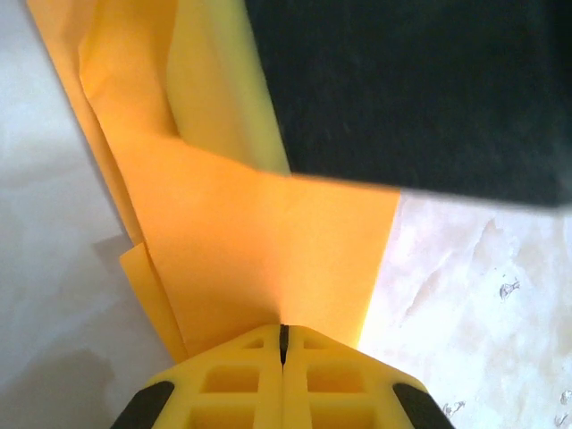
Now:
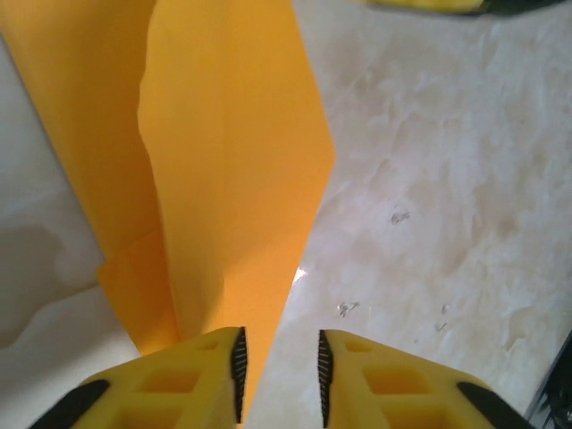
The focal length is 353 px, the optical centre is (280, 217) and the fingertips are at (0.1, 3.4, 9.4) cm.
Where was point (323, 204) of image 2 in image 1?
[422, 283]
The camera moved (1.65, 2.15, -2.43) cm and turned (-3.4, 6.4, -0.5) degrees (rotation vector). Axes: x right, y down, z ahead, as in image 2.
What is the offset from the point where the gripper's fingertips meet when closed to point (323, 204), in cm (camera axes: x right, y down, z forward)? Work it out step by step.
Match in image 1: (422, 283)
Lens distortion: small
Without the rotation = (422, 283) rotated by (3.4, -6.4, 0.5) degrees = (376, 261)
Shift in y = 261 - 204 = 57 px
Pixels from centre = 261 - 217 = 44 px
Depth = (focal length * move down - pixels from centre * move ahead) / shift = (353 * 2.15 - 44 * (-2.43)) / 57 = (758.95 - (-106.92)) / 57 = 865.87 / 57 = 15.2 cm
Right of the camera = (x - centre x) * depth / focal length = (323 - 280) * 15.2 / 353 = 1.9 cm
Down from the camera = (y - centre y) * depth / focal length = (204 - 217) * 15.2 / 353 = -0.6 cm
From the fingertips = (right, down, depth) - fingertips = (1.9, -0.6, 15.2) - (0.1, 3.4, 9.4) = (1.8, -4.0, 5.8) cm
Between the fingers? no
